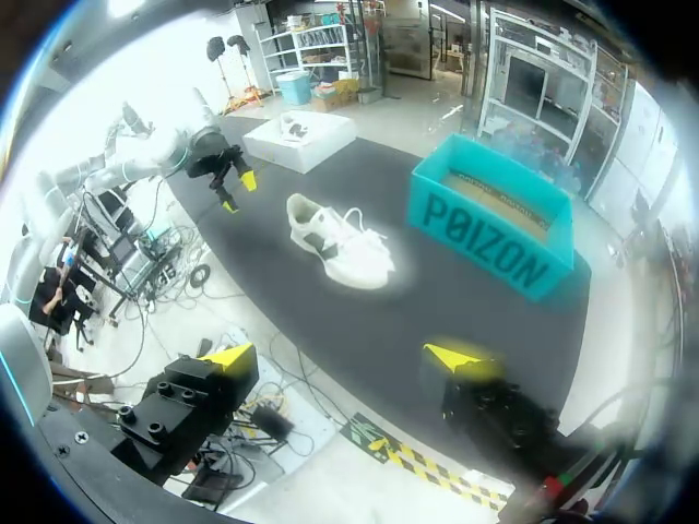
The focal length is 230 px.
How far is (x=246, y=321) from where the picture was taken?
4.256ft

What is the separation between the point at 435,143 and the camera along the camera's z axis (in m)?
2.171

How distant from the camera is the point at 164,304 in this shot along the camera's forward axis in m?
1.433

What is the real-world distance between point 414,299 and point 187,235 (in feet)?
6.951

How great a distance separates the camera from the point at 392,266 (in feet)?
1.469

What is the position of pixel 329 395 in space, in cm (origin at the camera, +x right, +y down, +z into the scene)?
(-6.4, 66.4, 102.9)

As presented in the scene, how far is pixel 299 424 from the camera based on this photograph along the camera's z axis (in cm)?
87.6

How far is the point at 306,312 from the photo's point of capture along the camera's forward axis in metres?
0.476

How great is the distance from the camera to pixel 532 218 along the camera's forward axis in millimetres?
517

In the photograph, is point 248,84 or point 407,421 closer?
point 407,421

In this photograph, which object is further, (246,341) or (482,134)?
(482,134)

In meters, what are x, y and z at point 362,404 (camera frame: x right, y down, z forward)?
(0.100, 0.696, 0.991)

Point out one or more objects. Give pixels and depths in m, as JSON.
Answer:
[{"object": "sneaker", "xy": [333, 240], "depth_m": 0.466}]

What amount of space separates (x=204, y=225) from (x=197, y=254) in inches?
48.23

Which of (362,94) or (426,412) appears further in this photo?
(362,94)

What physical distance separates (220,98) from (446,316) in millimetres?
5337

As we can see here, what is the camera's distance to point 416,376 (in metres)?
0.380

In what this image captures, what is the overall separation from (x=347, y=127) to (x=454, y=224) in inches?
22.68
